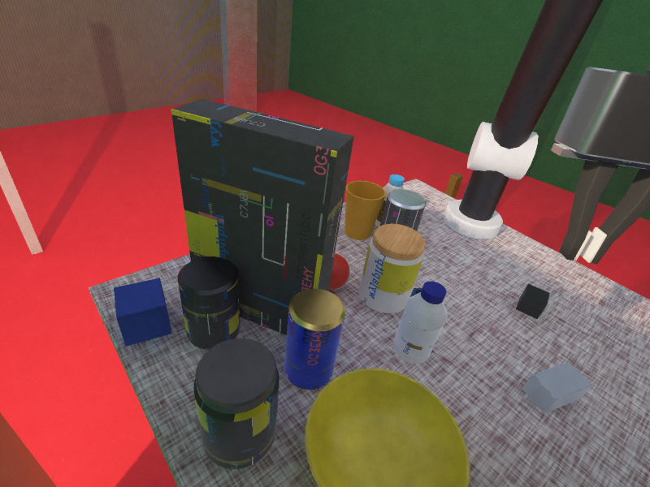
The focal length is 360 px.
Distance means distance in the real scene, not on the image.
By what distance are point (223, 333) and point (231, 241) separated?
0.124 meters

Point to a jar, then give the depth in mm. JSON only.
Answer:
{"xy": [236, 402], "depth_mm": 317}

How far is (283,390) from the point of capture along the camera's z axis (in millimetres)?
463

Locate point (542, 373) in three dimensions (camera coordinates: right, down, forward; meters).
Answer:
(0.291, 0.175, 0.488)

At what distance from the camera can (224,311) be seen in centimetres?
46.4

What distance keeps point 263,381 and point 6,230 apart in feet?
6.804

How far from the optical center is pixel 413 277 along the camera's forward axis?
556 mm

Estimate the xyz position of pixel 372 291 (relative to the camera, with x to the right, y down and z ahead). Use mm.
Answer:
(75, 76, 573)

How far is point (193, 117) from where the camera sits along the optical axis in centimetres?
39.3

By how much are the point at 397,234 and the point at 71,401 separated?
119.2 cm

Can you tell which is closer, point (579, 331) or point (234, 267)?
point (234, 267)

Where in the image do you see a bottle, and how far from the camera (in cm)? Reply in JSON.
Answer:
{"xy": [421, 324], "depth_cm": 47.4}

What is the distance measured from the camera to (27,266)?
1.586m

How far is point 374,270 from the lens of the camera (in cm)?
55.3

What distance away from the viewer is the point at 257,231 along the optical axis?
17.57 inches

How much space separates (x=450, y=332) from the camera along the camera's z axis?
57.6cm

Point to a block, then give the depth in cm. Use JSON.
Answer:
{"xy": [141, 312], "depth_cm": 46.6}

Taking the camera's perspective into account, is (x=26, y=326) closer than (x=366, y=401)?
No

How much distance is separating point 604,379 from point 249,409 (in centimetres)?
52.5

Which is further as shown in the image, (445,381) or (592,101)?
(445,381)
